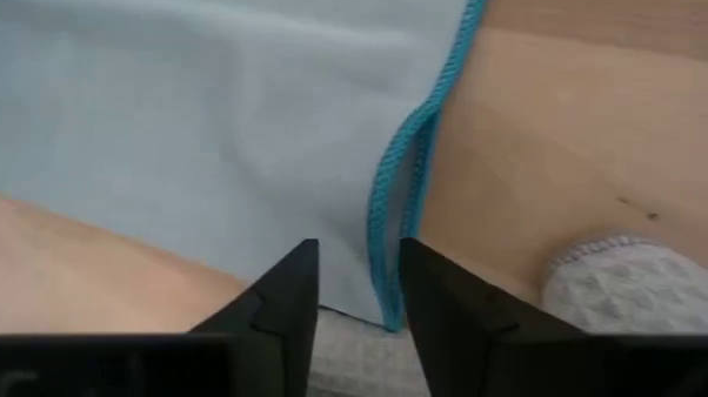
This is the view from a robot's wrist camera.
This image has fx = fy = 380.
**is the cloth at <186, 103> more right than the gripper fingers
(Y/N)**
N

**How far does the TCP still need to travel forward to reach the level of the cloth at <186, 103>?**
About 7.0 cm, forward only.

